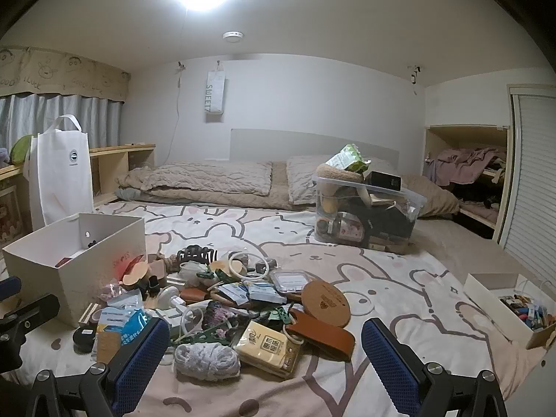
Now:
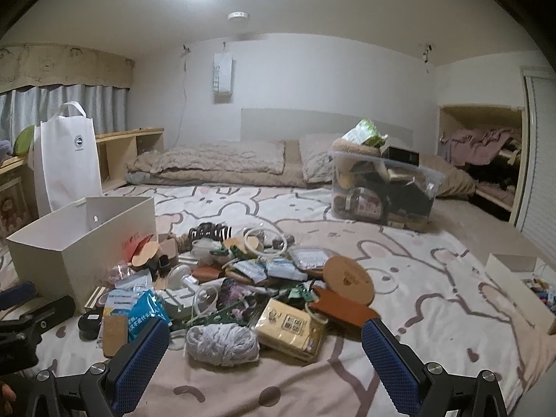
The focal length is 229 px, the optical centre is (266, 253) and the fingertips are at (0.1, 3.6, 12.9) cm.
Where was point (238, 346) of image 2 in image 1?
[221, 363]
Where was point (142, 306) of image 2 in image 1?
[134, 324]
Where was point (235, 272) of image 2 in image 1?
[219, 294]
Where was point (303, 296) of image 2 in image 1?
[282, 318]
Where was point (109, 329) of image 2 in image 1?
[102, 344]
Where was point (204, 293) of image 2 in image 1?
[190, 314]
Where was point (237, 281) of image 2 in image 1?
[221, 303]
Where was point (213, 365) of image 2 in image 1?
[199, 380]
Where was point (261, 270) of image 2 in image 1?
[243, 293]
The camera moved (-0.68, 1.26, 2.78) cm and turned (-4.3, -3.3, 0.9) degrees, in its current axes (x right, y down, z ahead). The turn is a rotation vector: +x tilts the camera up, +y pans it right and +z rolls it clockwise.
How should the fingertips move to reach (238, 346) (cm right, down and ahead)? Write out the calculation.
Match in image 1: (221, 363)
Lens distortion: too large to triangulate
Depth ≈ 21.6 cm
Right of the camera ≈ -2.9 cm
Down from the camera ≈ 9.3 cm
Offset = (right, down, depth) - fingertips = (-2.9, 9.3, 21.6) - (0.1, 3.6, 12.9) = (-3.0, 5.7, 8.7) cm
Would closing now pinch that exact spot? no
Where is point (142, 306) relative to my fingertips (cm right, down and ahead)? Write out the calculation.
Match in image 1: (134, 324)
Lens distortion: too large to triangulate
Depth ≈ 26.0 cm
Right of the camera ≈ -16.1 cm
Down from the camera ≈ 6.8 cm
Offset = (right, down, depth) - fingertips = (-16.1, 6.8, 26.0) - (0.1, 3.6, 12.9) = (-16.2, 3.2, 13.1) cm
Would closing now pinch that exact spot? no
